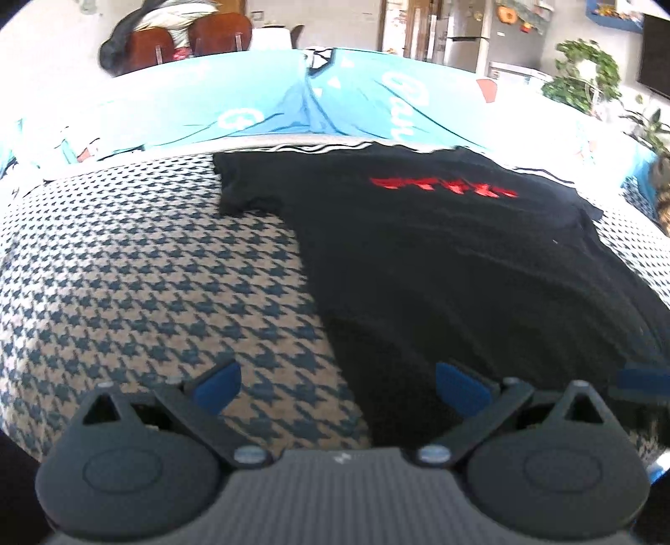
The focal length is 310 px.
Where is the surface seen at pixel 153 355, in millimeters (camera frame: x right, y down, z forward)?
(-124, 43, 175)

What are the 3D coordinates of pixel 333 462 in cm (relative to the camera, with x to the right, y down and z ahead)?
(-0.2, 3.5, 5.6)

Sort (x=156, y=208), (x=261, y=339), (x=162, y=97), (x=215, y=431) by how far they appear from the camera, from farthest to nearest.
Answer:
1. (x=162, y=97)
2. (x=156, y=208)
3. (x=261, y=339)
4. (x=215, y=431)

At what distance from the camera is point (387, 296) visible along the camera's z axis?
224mm

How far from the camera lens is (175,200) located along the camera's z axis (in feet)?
1.081

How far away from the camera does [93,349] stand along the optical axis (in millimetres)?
170

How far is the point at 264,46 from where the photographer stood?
1.422m

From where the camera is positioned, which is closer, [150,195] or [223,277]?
[223,277]

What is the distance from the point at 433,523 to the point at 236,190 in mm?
331

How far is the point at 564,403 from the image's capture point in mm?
68

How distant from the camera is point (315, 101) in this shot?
0.456 m

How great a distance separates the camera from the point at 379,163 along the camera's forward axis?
1.292 ft

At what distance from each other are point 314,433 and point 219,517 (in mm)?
115

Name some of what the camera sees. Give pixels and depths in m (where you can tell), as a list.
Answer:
- houndstooth cover (138,268): 0.240 m
- bright blue printed cloth (251,105): 0.449 m
- leafy plant (609,73)

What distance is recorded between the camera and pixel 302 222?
0.934ft

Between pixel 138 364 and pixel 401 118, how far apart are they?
0.530 meters

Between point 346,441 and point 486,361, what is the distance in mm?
104

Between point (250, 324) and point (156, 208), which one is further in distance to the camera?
point (156, 208)
